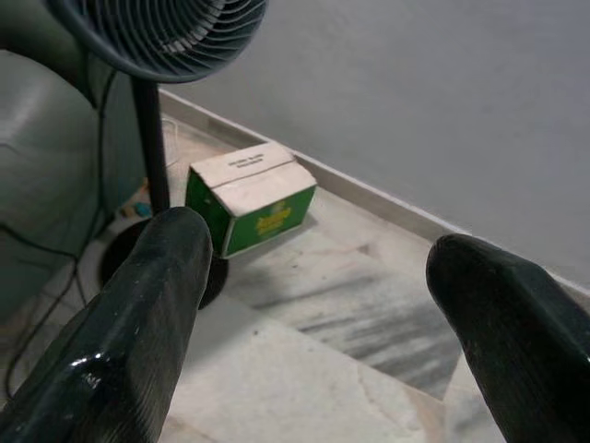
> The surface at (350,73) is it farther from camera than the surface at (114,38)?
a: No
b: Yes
b
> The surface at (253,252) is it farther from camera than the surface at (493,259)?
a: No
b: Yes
b
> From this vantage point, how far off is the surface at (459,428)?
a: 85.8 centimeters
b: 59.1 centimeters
a
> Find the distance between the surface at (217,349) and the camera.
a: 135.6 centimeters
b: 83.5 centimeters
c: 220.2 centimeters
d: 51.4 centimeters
b
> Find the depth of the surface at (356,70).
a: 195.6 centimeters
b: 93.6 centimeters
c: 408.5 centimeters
b
